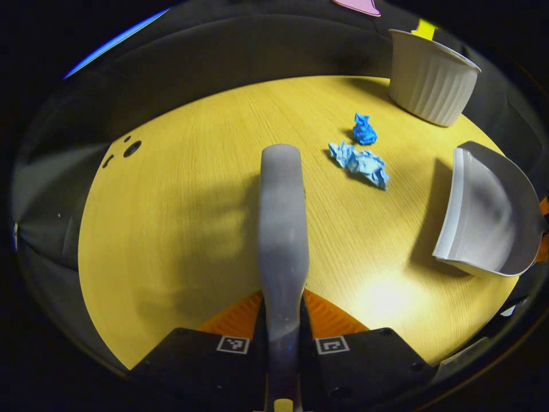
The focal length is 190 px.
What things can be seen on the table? Two crumpled blue pieces, a ribbed white container and a grey-white scoop-like container
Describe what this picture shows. A wide-angle view from a gripper looks over a yellow wood-grain tabletop with crumpled blue pieces and pale containers on the right, while a long grey object stands out in the middle.
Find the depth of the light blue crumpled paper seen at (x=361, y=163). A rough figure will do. 193mm, roughly.
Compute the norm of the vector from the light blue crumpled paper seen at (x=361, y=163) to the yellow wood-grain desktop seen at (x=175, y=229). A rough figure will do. Approximately 241mm.
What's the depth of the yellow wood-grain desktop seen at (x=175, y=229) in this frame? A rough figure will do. Its depth is about 201mm.
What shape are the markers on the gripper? Square
